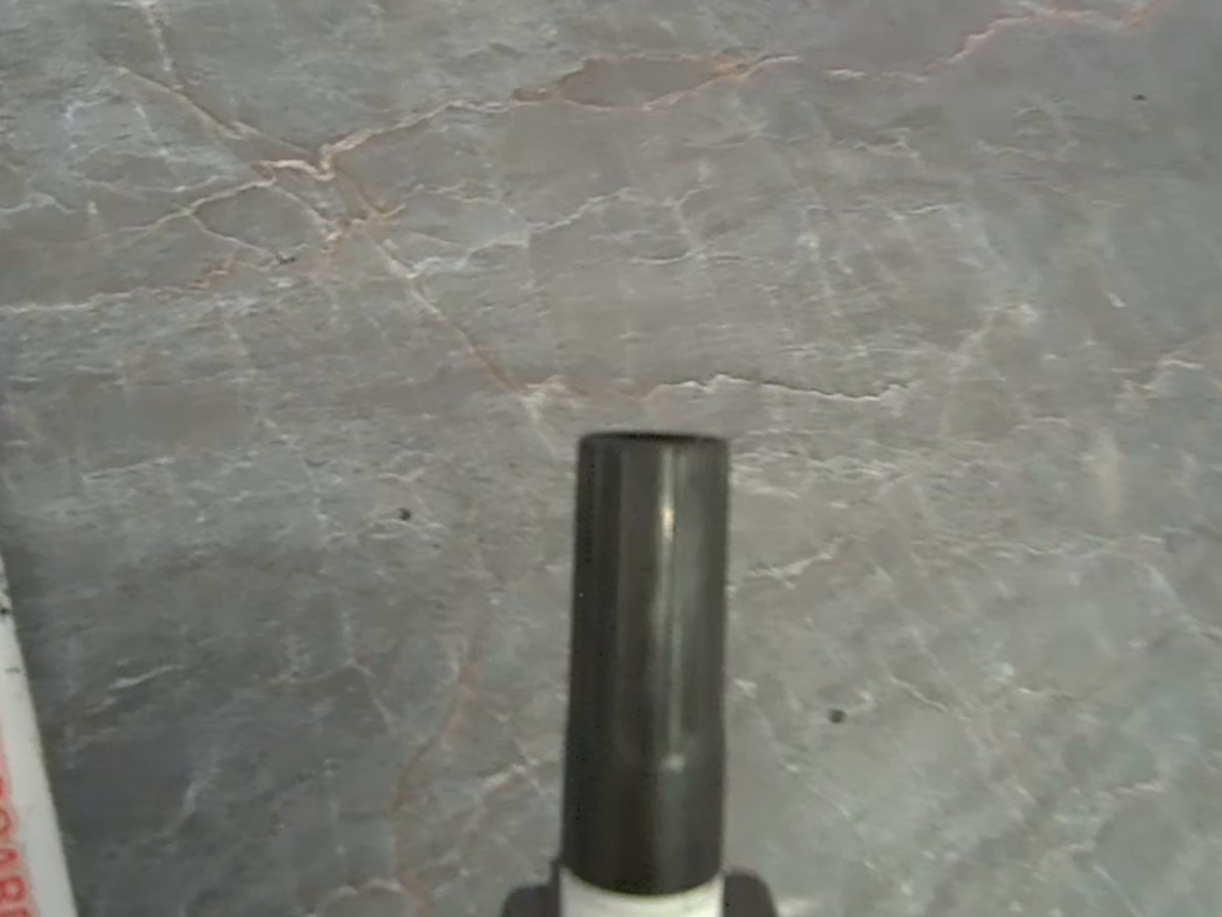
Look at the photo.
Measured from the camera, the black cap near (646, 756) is 0.08 m away.
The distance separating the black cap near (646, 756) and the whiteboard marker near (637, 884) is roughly 0.01 m.
